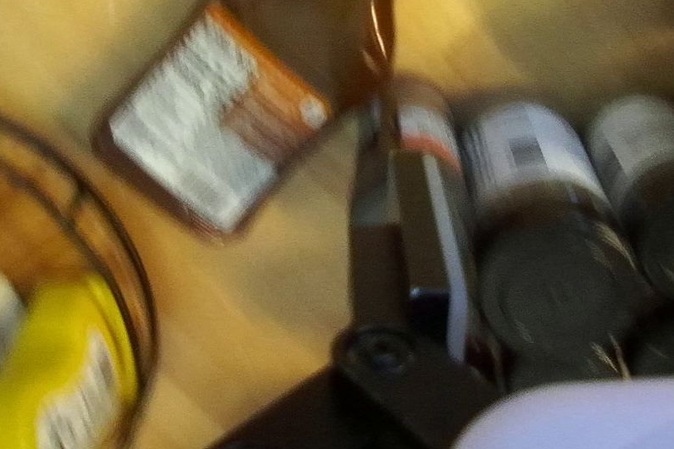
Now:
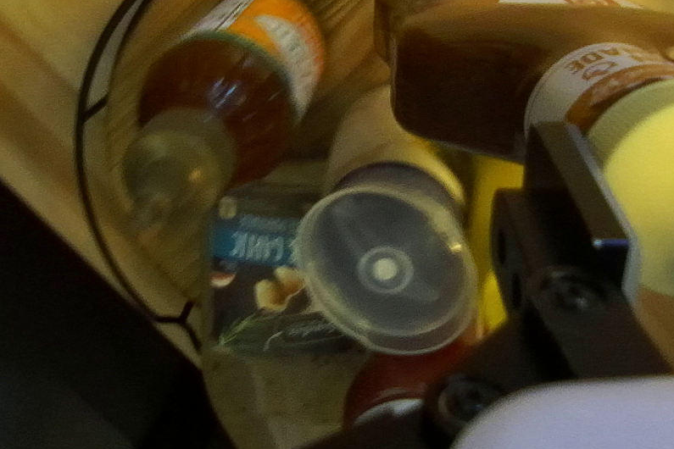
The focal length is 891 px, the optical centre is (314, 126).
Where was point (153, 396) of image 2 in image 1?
out of view
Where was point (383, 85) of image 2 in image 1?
out of view
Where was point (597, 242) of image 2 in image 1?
on the gripper
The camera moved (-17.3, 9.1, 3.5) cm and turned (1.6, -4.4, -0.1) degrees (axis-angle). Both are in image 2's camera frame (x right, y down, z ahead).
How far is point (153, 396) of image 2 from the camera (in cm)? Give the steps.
In image 1: out of view, so can't triangulate
Depth by eye ~ 70.1 cm
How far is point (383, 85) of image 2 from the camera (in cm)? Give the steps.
In image 1: out of view, so can't triangulate
Depth by eye ~ 40.4 cm
